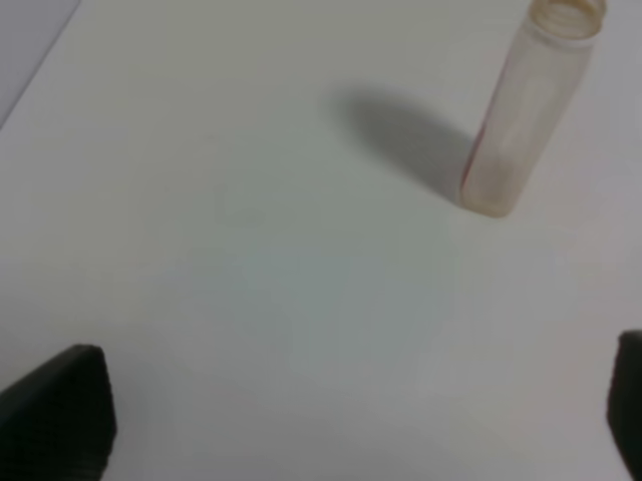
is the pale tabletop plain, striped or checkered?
plain
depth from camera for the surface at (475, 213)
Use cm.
44 centimeters from the camera.
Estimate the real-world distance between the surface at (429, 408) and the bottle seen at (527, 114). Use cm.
About 18 centimeters apart.
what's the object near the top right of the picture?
a clear, empty-looking bottle
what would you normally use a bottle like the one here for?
it's normally used for holding liquids like drinks.
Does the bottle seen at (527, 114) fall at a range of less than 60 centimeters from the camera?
yes
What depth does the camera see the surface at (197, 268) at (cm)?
Estimated at 40 centimeters.
